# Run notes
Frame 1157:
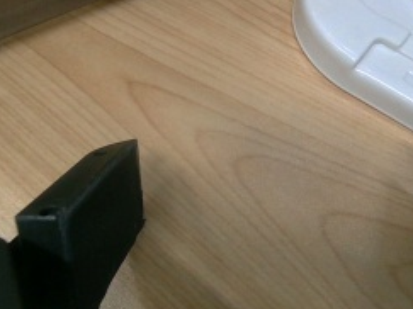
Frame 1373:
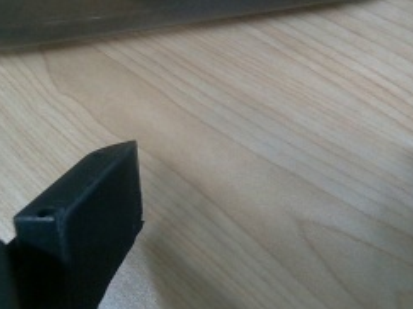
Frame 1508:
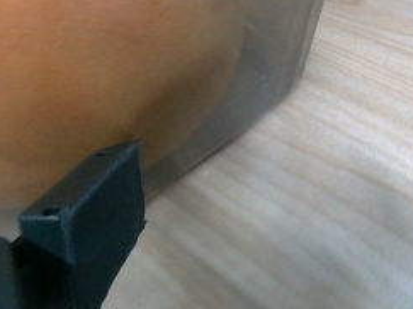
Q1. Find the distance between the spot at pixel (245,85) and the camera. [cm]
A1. 13.0 cm.

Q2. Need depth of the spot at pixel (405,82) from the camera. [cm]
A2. Somewhere near 15.9 cm.

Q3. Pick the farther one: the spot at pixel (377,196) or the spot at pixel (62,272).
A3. the spot at pixel (377,196)

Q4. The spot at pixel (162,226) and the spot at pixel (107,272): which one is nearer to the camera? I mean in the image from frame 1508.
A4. The closer one is the spot at pixel (107,272).

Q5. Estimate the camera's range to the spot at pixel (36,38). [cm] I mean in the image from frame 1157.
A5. It's about 14.0 cm away.

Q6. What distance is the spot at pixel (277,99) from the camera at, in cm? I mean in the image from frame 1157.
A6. Somewhere near 11.8 cm.

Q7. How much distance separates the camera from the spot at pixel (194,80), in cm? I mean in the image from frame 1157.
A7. 12.5 cm from the camera.

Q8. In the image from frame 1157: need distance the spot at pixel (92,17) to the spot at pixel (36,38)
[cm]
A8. About 2.1 cm.

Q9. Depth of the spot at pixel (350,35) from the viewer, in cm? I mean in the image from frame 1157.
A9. 11.2 cm, roughly.

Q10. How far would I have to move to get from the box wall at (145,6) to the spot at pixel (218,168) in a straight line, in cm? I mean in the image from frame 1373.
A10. 6.6 cm or so.

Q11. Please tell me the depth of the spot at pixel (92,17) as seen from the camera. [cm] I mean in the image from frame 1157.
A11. I'd estimate 14.3 cm.

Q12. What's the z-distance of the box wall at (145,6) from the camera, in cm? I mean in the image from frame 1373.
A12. The depth is 13.4 cm.

